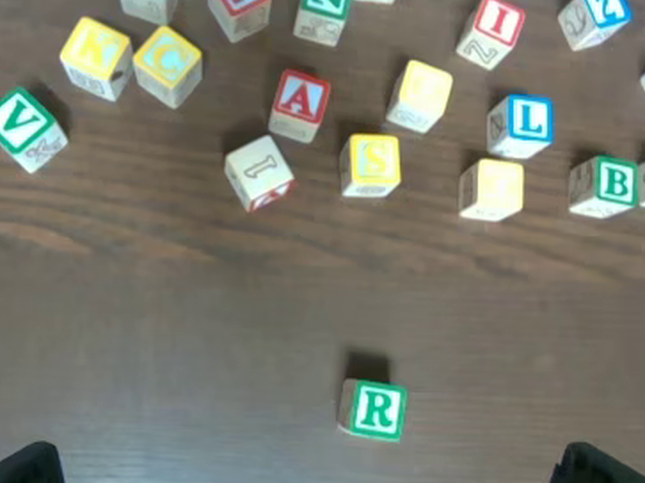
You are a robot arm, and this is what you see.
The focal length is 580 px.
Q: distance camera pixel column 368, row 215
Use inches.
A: Somewhere near 14.8 in.
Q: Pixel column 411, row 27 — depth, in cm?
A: I'd say 40.8 cm.
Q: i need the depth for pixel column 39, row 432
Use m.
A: The depth is 0.312 m.
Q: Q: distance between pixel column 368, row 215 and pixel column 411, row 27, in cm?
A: They're about 13.9 cm apart.
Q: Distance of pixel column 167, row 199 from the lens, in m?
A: I'd estimate 0.352 m.
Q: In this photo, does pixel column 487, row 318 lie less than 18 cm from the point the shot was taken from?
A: no
